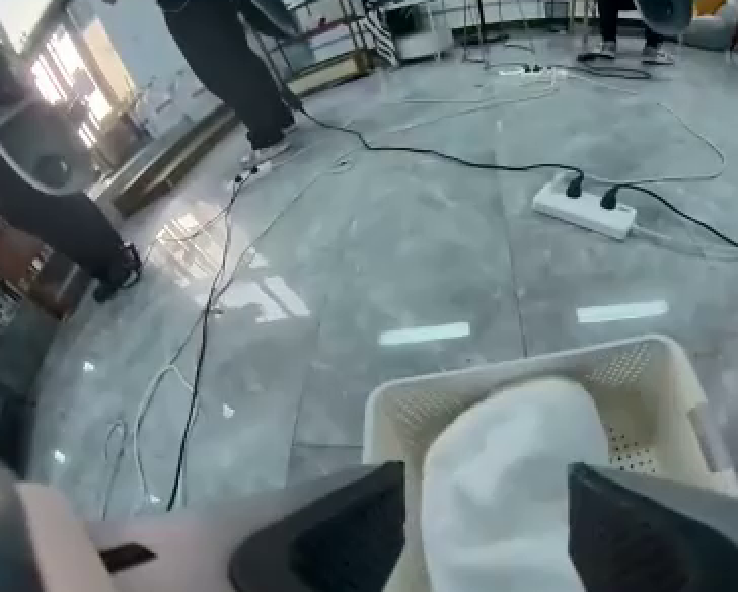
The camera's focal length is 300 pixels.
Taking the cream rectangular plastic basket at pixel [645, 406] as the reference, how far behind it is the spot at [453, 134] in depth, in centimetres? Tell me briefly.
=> Something like 75 cm.
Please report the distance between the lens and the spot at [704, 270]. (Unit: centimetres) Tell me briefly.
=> Around 35 cm.
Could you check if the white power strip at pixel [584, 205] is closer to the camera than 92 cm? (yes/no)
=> yes
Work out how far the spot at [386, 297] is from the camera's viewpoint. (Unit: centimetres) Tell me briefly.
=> It's roughly 65 cm from the lens.
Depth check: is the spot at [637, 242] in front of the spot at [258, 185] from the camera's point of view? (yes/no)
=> yes
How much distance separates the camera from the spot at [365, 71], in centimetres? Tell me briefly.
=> I'd say 227 cm.
